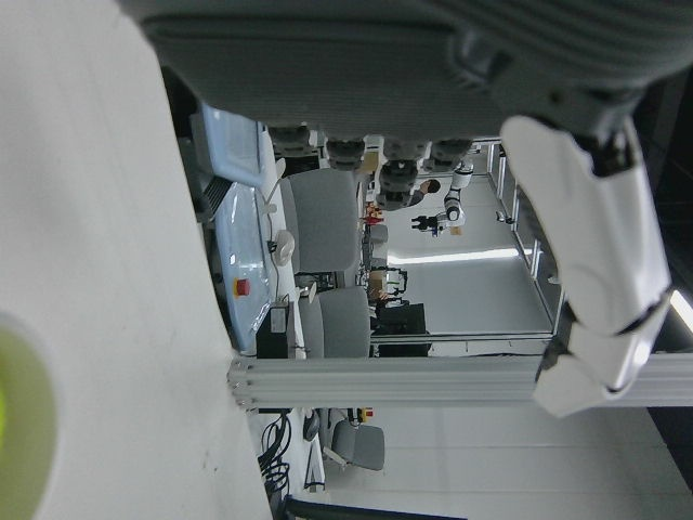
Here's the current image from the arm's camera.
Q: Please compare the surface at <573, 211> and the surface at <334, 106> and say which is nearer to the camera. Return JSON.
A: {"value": "surface at <334, 106>"}
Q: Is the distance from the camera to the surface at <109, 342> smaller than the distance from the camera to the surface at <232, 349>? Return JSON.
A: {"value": true}
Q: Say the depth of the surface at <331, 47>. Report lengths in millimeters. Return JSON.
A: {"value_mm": 84}
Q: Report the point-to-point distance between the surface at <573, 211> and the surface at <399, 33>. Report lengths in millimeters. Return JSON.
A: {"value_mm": 98}
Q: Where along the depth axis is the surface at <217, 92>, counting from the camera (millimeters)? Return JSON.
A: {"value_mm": 94}
